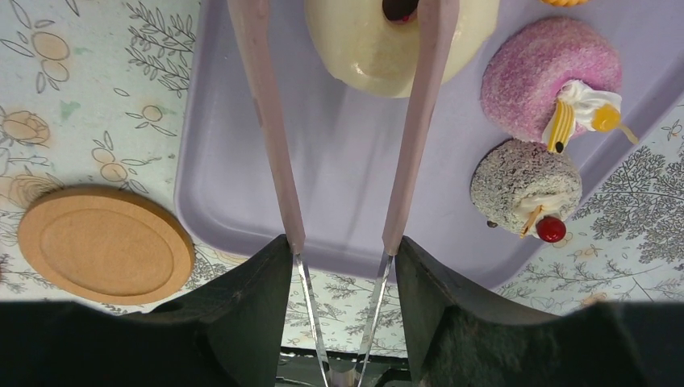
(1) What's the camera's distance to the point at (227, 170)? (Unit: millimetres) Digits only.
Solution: 181
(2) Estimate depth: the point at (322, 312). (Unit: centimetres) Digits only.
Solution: 26
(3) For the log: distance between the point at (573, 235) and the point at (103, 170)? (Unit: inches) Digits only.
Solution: 12
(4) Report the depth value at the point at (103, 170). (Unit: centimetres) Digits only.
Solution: 18
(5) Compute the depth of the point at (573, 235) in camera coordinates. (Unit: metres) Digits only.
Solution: 0.24
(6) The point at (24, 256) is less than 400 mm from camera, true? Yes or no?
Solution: yes
